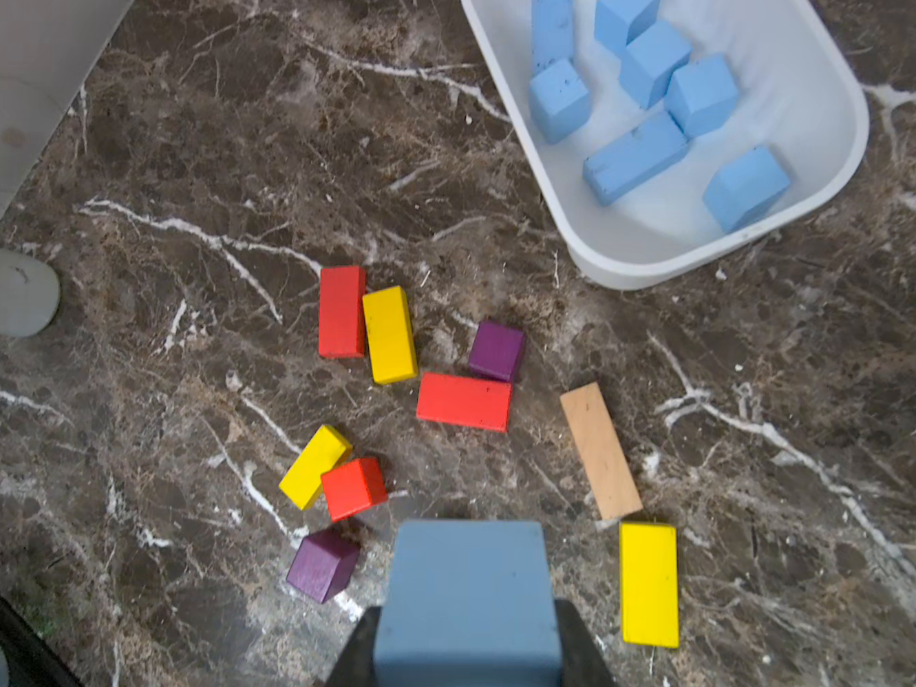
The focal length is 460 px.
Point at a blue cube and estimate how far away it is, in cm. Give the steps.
Pixel: (467, 648)
Opposite edges: (375, 643), (560, 643)
Size in pixels = 560 - 375 = 185 px
Actual size ≈ 3.0 cm
Distance = focal length * actual size / size in pixels = 460 * 3.0 / 185 = 7.5 cm
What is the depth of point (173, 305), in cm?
37.4
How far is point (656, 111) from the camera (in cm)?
32.0
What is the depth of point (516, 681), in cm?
7.3
